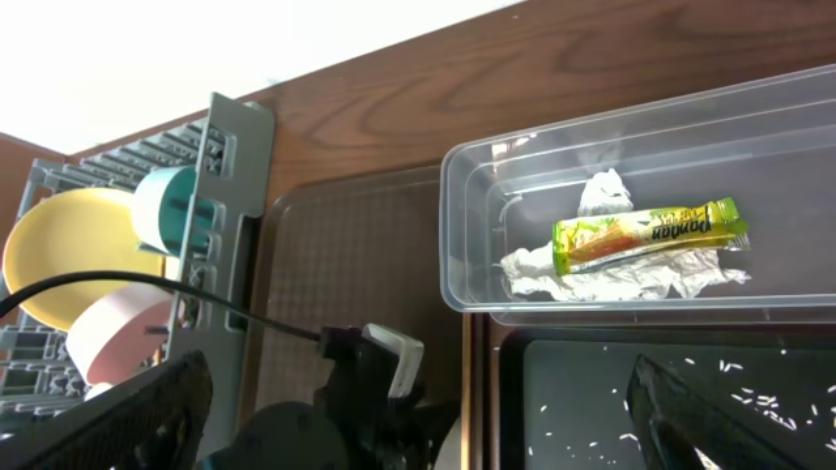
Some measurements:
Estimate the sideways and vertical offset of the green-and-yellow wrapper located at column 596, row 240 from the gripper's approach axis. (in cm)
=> 14.1 to the right, then 7.2 down
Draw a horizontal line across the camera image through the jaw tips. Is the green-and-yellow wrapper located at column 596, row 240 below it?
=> No.
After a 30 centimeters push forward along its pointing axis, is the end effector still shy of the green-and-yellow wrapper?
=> No.
